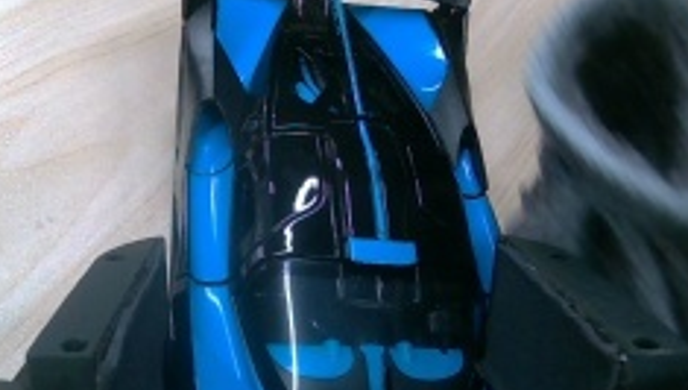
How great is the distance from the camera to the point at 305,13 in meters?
0.131

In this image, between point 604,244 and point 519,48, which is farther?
point 519,48

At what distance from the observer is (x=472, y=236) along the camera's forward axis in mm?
105

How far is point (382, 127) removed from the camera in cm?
11.0

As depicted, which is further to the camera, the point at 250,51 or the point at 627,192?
the point at 250,51

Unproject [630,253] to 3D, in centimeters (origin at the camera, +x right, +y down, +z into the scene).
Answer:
(4.1, 0.9, 9.6)

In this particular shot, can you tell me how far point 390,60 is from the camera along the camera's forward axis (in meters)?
0.128

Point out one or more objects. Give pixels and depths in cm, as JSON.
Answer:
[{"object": "glossy blue-and-black toy racing car", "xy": [338, 277], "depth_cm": 9.1}]

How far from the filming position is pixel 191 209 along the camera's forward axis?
0.096m

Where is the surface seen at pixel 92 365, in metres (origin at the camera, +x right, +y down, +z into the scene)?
(-0.027, 0.018, 0.064)

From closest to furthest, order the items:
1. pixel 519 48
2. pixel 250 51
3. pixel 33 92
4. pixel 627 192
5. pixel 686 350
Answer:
1. pixel 686 350
2. pixel 627 192
3. pixel 250 51
4. pixel 33 92
5. pixel 519 48

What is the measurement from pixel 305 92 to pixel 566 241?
4.9 cm

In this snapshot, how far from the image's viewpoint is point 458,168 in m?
0.114

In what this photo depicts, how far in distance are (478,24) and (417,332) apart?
148 mm

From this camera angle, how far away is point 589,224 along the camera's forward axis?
102 millimetres

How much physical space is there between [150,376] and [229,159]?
0.036m

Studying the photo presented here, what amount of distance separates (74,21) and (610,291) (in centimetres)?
15.0

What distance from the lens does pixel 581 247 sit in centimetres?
10.3
